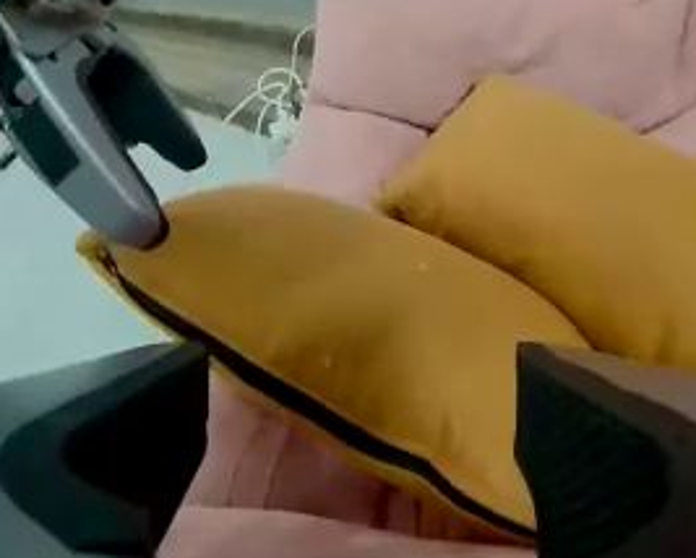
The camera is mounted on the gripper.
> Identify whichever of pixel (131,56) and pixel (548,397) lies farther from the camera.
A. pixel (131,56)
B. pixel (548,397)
A
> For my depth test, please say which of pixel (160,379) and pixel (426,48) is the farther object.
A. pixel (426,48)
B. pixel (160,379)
A
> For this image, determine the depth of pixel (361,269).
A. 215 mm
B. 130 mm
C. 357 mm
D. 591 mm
A
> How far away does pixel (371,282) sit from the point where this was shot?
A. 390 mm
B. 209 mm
B
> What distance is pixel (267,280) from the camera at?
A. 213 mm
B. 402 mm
A
